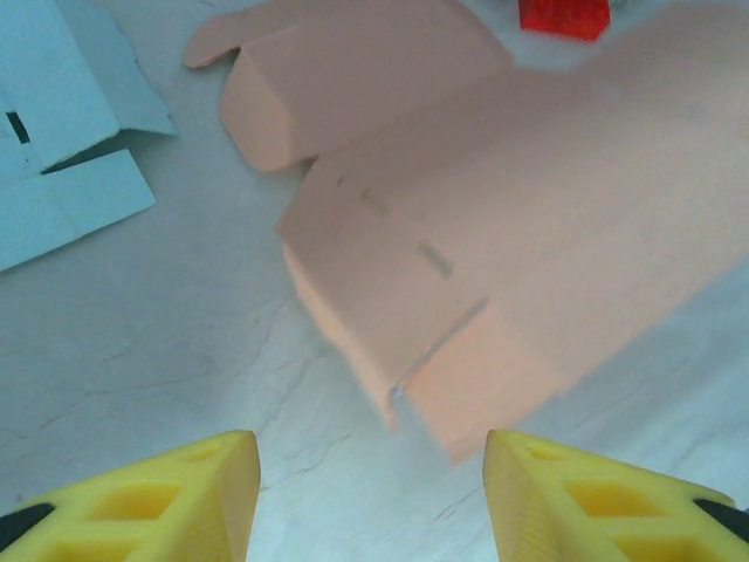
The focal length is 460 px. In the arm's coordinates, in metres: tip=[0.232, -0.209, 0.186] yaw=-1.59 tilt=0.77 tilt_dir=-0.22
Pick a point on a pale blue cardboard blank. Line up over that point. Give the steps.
Pale blue cardboard blank: at (50, 210)
Spot straight below the gripper: (310, 437)
Error right in the image: about -0.142 m
Error up in the image: about 0.116 m
Image right, in the arm's axes = (cos(yaw), sin(yaw)) = (cos(-1.59), sin(-1.59)) = (-0.019, -1.000)
Image up, in the arm's axes = (-sin(yaw), cos(yaw)) = (1.000, -0.019)
Move = error right * image right + error up * image up = -0.142 * (-0.019, -1.000) + 0.116 * (1.000, -0.019) = (0.119, 0.140) m
Target = tip + move = (0.232, -0.209) + (0.119, 0.140) = (0.351, -0.069) m
Length of the move = sqrt(0.119^2 + 0.140^2) = 0.184 m
Already lined up (within 0.02 m)? 0.184 >= 0.02, so no
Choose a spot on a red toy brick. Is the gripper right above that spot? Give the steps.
Red toy brick: at (583, 20)
Spot straight below the gripper: (310, 437)
Error right in the image: about 0.191 m
Error up in the image: about 0.295 m
Image right, in the arm's axes = (cos(yaw), sin(yaw)) = (cos(-1.59), sin(-1.59)) = (-0.019, -1.000)
Image up, in the arm's axes = (-sin(yaw), cos(yaw)) = (1.000, -0.019)
Move = error right * image right + error up * image up = 0.191 * (-0.019, -1.000) + 0.295 * (1.000, -0.019) = (0.291, -0.197) m
Target = tip + move = (0.232, -0.209) + (0.291, -0.197) = (0.523, -0.406) m
Length of the move = sqrt(0.291^2 + (-0.197)^2) = 0.351 m
Lined up (within 0.02 m)? 0.351 >= 0.02, so no
